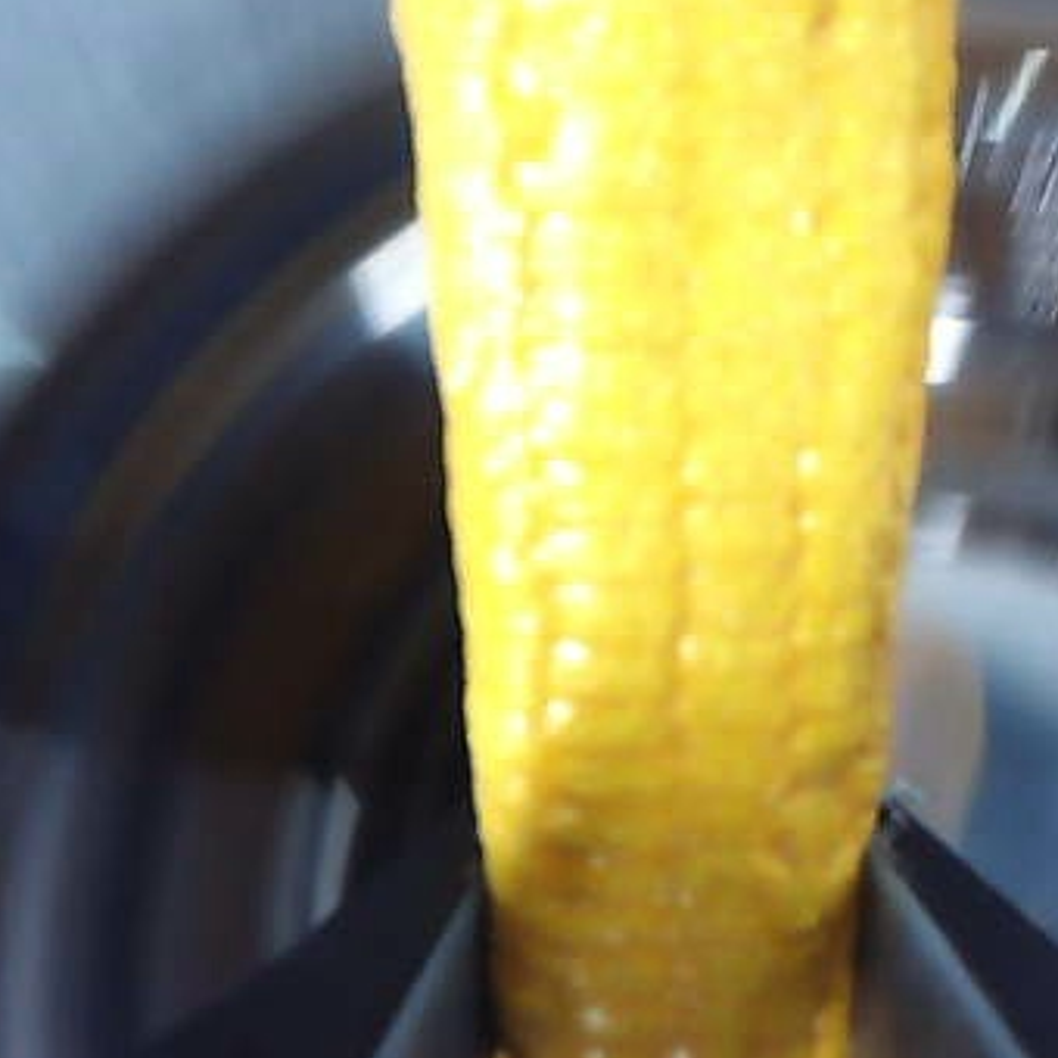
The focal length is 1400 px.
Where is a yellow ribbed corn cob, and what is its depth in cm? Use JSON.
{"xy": [673, 440], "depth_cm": 9.0}
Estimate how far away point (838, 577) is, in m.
0.095
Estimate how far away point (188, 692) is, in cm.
18.7
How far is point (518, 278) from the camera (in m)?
0.089
